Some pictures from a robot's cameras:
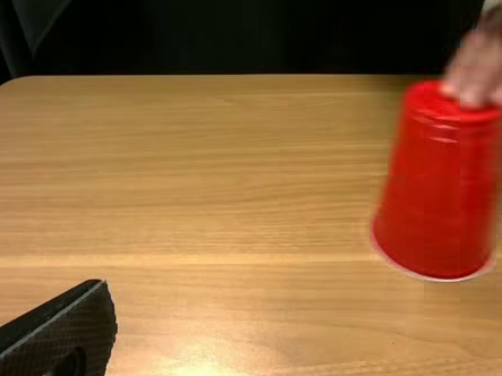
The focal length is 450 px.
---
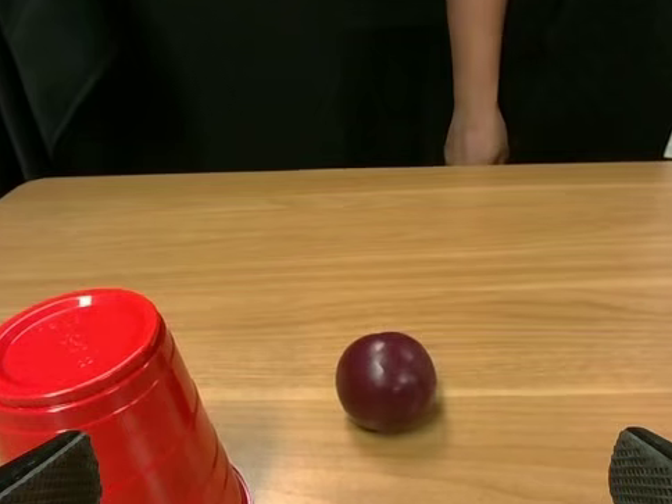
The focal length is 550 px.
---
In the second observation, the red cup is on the left.
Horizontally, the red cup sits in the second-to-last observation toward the right.
